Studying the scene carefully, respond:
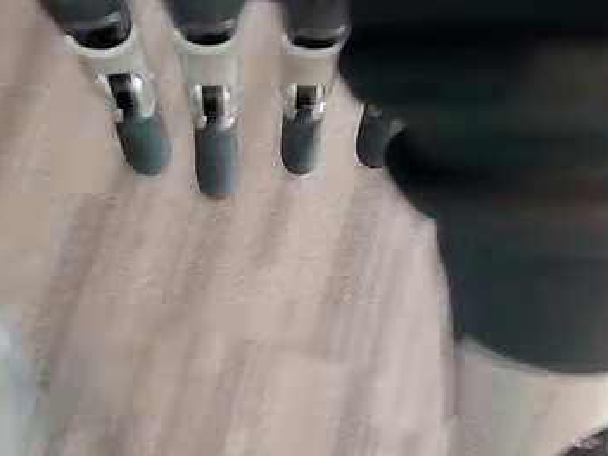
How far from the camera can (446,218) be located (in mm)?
76

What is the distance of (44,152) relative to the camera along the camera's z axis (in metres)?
0.562

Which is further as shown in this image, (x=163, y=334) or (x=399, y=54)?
(x=163, y=334)

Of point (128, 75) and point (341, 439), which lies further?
point (341, 439)

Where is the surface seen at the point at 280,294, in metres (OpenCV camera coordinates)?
(-0.030, 0.085, 0.656)

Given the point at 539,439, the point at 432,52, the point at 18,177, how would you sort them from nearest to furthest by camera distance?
the point at 432,52
the point at 539,439
the point at 18,177

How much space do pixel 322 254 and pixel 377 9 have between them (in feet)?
2.085

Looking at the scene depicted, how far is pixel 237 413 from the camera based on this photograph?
0.600 m

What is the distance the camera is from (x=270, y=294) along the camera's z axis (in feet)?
2.133

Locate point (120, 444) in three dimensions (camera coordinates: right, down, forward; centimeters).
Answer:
(-19.9, 23.3, 53.1)

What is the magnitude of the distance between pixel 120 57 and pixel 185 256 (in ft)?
1.545

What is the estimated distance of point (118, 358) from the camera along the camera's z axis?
55.0cm

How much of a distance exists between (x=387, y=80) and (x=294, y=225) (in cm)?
62.0

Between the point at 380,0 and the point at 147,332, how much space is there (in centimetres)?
56.2

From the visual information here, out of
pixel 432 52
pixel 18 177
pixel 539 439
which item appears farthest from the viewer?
pixel 18 177

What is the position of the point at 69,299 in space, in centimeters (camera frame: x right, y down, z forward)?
(-24.9, 7.6, 54.0)

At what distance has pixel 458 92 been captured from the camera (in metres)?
0.061

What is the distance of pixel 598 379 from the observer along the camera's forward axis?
0.422ft

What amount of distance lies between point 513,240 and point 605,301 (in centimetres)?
2.8

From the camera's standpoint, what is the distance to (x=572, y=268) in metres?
0.078

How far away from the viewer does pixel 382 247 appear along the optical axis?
73.7cm

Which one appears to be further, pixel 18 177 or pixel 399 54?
pixel 18 177

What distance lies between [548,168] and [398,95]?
0.020 meters
